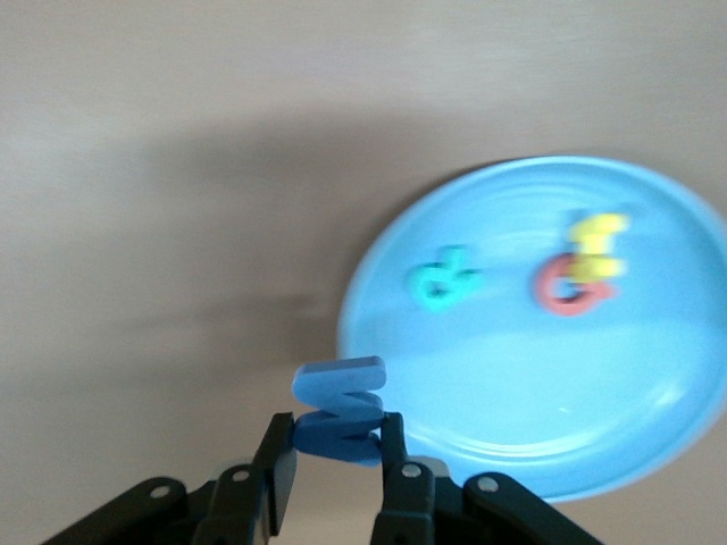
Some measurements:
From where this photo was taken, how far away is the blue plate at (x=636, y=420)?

roughly 24.4 centimetres

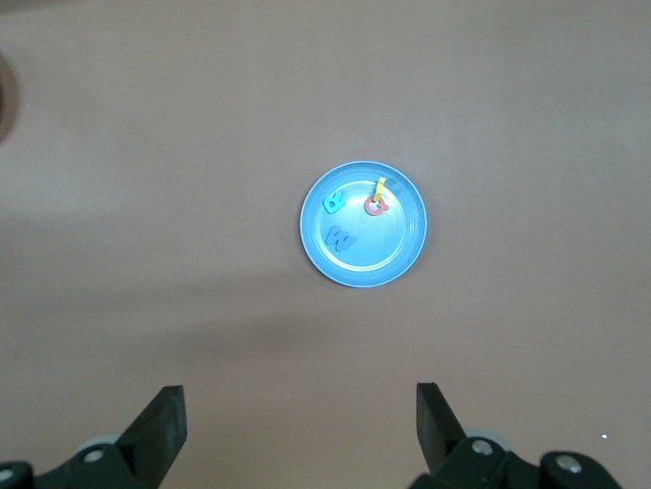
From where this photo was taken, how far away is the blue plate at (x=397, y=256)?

roughly 62.9 centimetres

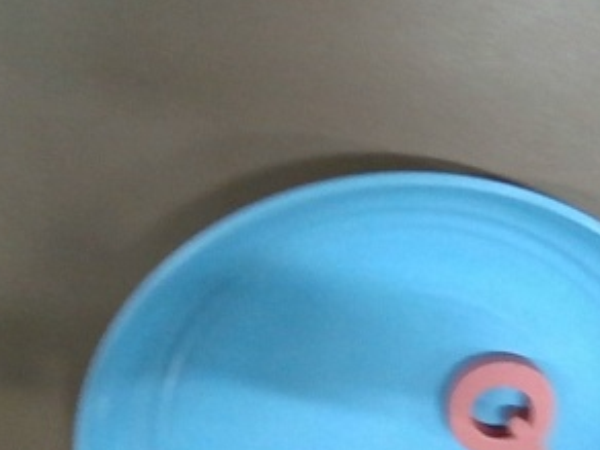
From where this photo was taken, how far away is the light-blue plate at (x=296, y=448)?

roughly 24.8 centimetres

